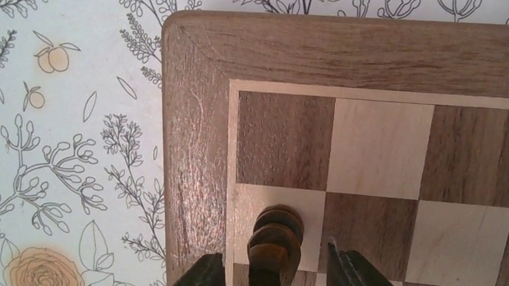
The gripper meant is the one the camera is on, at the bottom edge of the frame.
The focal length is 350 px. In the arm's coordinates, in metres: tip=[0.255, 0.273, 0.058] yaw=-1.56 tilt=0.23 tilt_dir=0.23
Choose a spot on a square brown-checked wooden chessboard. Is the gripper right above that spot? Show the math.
Square brown-checked wooden chessboard: at (456, 180)
Going straight down, the gripper lands at: (282, 272)
Gap right in the picture ≈ 0.053 m
Gap up in the picture ≈ 0.018 m
Picture right, in the arm's axes = (cos(yaw), sin(yaw)) = (cos(-1.56), sin(-1.56)) = (0.011, -1.000)
Picture up, in the arm's axes = (-sin(yaw), cos(yaw)) = (1.000, 0.011)
Move = gap right * picture right + gap up * picture up = 0.053 * (0.011, -1.000) + 0.018 * (1.000, 0.011) = (0.019, -0.053) m
New position = tip + move = (0.255, 0.273) + (0.019, -0.053) = (0.274, 0.220) m
Distance to move = sqrt(0.019^2 + (-0.053)^2) = 0.056 m
Lined up (within 0.02 m)? 0.056 >= 0.02, so no
